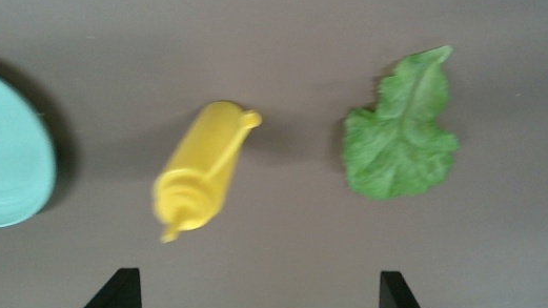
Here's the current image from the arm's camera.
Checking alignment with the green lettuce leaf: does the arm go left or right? Right
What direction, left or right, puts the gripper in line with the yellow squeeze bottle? Left
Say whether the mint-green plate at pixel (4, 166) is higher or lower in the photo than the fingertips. Higher
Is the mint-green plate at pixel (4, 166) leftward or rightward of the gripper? Left
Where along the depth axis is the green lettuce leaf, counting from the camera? 41.1 centimetres
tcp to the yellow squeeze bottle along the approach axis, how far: 11.4 centimetres
